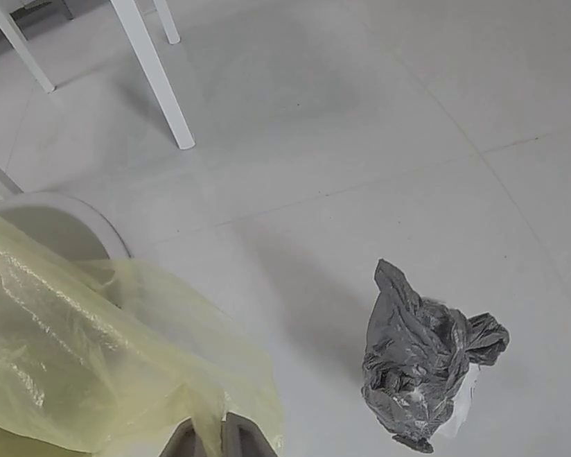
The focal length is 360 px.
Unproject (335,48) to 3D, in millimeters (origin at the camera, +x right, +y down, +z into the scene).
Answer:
(103, -335, 644)

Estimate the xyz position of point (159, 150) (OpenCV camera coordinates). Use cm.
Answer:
(-20.3, -12.8, 55.1)

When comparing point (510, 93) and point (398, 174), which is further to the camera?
point (510, 93)

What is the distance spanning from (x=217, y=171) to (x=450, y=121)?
13.94 inches

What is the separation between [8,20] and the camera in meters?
0.56

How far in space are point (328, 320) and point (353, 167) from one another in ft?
0.69

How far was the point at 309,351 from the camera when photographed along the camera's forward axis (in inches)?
14.39

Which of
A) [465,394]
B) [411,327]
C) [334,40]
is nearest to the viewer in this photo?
[411,327]

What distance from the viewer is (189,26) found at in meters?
0.78

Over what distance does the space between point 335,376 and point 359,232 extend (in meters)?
0.17

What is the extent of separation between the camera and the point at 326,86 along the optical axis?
23.04 inches

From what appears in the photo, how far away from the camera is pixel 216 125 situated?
0.56 m

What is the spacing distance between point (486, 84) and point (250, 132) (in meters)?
0.40

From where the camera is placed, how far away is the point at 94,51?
0.80 metres

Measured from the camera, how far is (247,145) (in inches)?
20.89

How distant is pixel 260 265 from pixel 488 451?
1.023 ft

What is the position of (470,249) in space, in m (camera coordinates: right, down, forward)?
(0.217, 0.024, 0.406)

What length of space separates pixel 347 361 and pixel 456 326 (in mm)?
167

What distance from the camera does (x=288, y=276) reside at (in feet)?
1.35

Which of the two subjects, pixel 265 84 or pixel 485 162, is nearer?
pixel 485 162

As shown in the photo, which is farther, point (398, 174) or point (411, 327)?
point (398, 174)

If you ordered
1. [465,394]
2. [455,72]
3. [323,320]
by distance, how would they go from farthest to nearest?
[455,72]
[323,320]
[465,394]

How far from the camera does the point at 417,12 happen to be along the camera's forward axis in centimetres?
69.5
